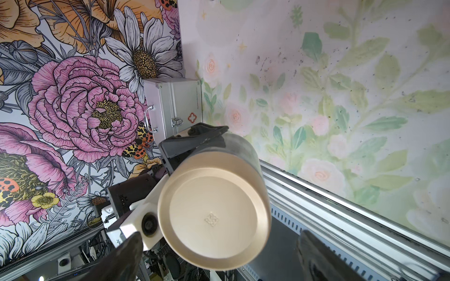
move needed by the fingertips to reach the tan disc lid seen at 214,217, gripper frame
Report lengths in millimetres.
Left: 5mm / up: 1mm / forward: 12mm
